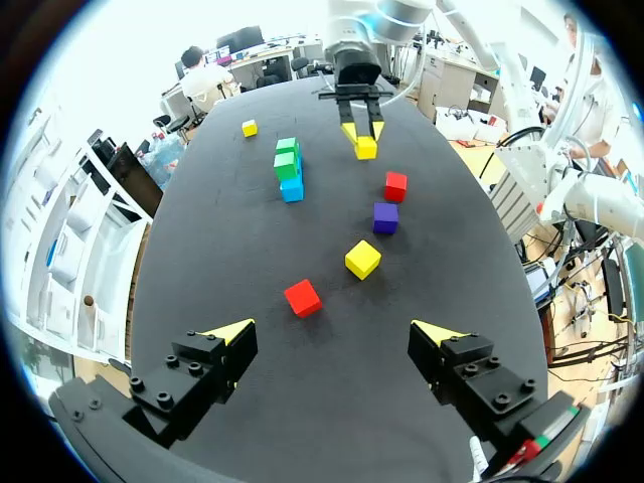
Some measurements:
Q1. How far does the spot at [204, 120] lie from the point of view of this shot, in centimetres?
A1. 56.0 cm.

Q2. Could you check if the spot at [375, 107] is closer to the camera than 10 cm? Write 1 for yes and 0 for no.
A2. 0

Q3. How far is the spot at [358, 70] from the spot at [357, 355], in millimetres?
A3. 399 mm.

